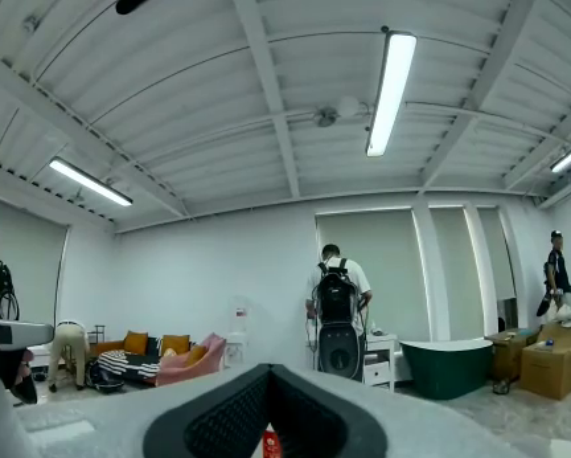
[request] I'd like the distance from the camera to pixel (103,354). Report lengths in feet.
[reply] Estimated at 6.5 feet.
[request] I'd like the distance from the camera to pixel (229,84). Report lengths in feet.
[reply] Estimated at 5.0 feet.
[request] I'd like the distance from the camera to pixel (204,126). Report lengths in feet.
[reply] Estimated at 6.2 feet.
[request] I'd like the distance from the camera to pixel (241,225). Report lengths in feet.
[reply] Estimated at 10.4 feet.
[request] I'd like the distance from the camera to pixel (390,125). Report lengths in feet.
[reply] Estimated at 5.2 feet.
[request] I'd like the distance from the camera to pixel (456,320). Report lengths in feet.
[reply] Estimated at 7.3 feet.
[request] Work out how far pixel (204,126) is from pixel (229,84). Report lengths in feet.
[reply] It comes to 1.8 feet.
